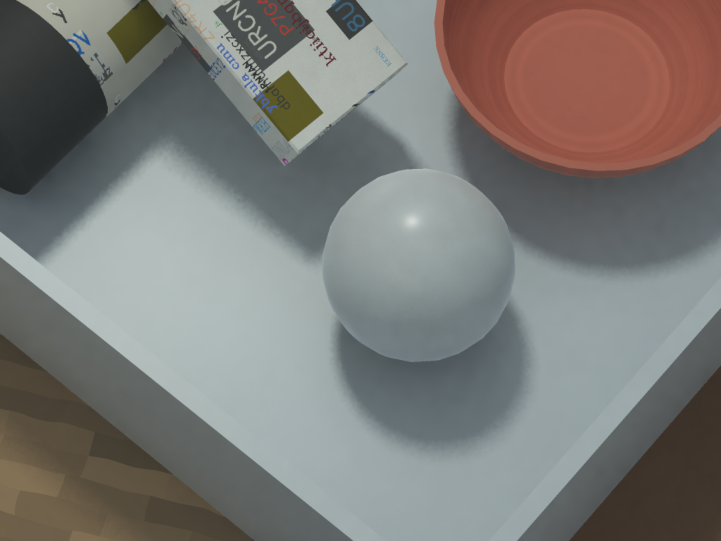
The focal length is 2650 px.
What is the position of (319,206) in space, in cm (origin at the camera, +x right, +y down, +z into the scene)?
(-1.5, -2.3, 96.4)

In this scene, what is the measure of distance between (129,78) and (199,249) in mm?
66

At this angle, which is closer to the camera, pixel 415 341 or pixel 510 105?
pixel 415 341

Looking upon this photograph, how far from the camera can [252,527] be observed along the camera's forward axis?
0.90 meters

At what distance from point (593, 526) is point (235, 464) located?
135 mm

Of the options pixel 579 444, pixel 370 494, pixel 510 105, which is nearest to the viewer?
pixel 579 444

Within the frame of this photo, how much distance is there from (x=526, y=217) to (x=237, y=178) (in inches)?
4.18

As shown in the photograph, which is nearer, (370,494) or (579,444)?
(579,444)

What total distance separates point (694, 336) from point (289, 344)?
6.07 inches

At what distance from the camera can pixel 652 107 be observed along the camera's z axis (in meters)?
0.98

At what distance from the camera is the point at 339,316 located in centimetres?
90.9

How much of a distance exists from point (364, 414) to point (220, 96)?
13.8 cm

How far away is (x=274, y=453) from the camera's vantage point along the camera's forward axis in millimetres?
843

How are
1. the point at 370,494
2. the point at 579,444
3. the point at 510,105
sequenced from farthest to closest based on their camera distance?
the point at 510,105
the point at 370,494
the point at 579,444

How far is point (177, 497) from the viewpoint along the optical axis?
3.006ft

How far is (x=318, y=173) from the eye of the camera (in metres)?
0.97

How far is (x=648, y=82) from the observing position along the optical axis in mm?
984

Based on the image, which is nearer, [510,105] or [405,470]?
[405,470]

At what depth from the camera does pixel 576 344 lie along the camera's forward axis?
0.94 m

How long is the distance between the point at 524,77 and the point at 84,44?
168 mm

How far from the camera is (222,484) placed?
34.90 inches

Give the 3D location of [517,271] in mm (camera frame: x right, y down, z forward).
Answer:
(57, 0, 953)

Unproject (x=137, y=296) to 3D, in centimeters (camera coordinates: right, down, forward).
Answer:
(-8.0, 0.9, 94.6)
